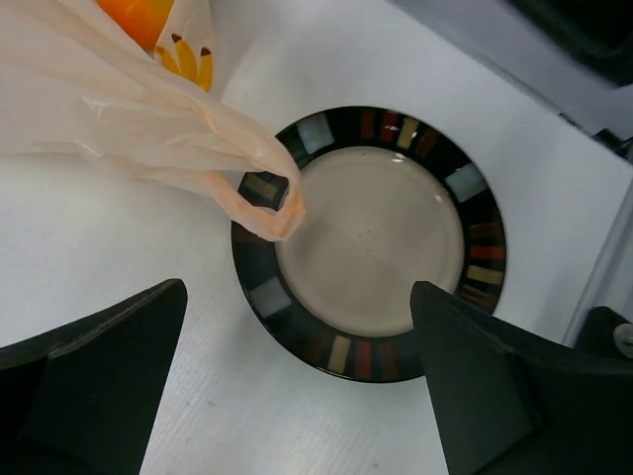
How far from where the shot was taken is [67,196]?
300 millimetres

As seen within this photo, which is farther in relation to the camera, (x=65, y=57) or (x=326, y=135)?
(x=326, y=135)

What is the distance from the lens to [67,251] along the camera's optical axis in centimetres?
29.0

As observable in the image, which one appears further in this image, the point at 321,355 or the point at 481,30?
the point at 481,30

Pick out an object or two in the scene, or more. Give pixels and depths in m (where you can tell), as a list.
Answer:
- orange fruit [138, 14]
- bag [109, 109]: 0.170 m

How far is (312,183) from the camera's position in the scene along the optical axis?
0.320 m

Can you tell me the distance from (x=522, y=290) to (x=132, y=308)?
32.7 centimetres

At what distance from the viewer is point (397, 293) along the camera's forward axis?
0.309 metres

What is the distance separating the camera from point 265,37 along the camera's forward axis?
1.178ft

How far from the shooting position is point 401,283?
12.24 inches

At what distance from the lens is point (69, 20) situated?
0.185m

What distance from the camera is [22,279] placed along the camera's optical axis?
0.922ft

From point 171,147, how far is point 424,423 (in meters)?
0.266

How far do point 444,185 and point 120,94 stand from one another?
0.843 feet

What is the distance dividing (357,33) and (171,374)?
1.141 ft

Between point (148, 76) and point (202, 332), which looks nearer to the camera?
point (148, 76)

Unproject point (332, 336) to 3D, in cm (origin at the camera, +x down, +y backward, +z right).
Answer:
(6.9, -28.7, 1.5)

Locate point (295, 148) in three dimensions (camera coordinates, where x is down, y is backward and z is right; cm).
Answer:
(-7.7, -31.4, -1.4)
